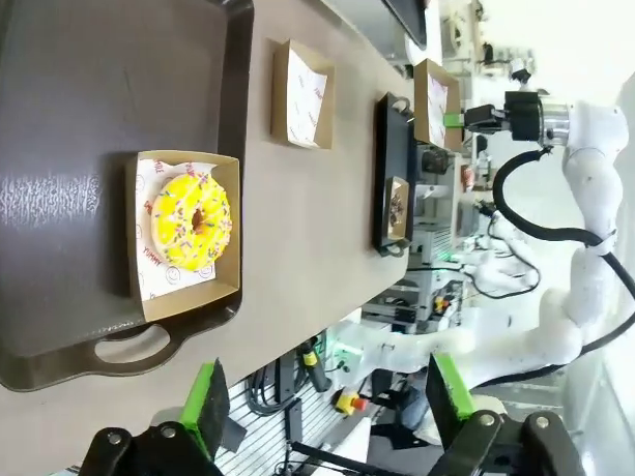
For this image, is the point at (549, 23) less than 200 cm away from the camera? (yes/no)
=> no
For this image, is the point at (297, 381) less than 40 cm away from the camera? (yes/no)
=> no
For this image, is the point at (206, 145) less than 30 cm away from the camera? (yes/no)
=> no
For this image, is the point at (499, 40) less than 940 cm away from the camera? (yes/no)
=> yes
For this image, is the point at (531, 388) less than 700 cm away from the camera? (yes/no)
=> yes
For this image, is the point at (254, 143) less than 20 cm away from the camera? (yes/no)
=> no
